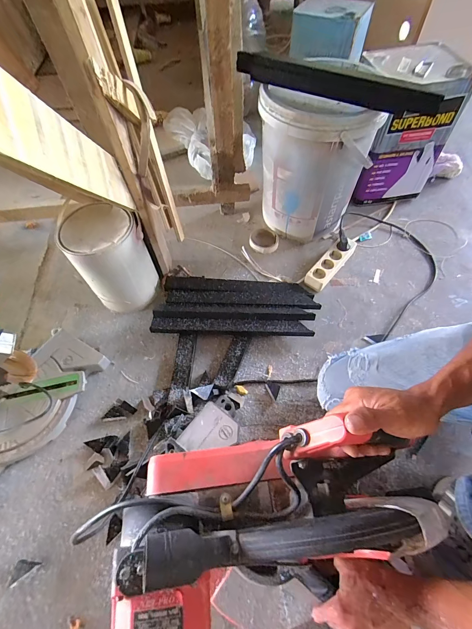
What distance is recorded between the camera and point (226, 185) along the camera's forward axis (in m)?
0.882

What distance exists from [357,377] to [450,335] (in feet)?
0.550

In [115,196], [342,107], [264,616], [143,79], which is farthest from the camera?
[143,79]

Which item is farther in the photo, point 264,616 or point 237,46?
point 237,46

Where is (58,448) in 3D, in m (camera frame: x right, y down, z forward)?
(-0.383, 0.290, 0.632)

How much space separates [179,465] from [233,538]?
0.380ft

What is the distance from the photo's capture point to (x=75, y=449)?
63.0cm

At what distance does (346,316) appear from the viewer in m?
0.781

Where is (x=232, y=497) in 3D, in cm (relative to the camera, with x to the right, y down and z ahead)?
(-0.4, 23.6, 37.3)

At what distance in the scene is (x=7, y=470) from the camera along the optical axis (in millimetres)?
609

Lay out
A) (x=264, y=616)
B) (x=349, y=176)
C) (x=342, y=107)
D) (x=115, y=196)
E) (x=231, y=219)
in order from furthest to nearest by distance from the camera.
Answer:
(x=231, y=219) → (x=349, y=176) → (x=342, y=107) → (x=115, y=196) → (x=264, y=616)

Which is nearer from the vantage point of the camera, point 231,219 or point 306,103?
point 306,103

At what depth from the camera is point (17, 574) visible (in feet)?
1.695

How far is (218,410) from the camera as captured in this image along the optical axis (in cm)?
60.0

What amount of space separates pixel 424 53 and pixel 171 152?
0.850m

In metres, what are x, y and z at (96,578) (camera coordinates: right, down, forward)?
(-0.249, 0.473, 0.518)

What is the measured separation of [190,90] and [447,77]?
1.155 meters

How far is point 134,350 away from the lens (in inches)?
29.72

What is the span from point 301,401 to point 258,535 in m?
0.404

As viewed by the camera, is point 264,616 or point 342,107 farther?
point 342,107

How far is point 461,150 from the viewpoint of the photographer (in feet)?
3.544

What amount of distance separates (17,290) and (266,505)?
0.889 m

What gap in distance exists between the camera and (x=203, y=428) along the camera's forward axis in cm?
58.1
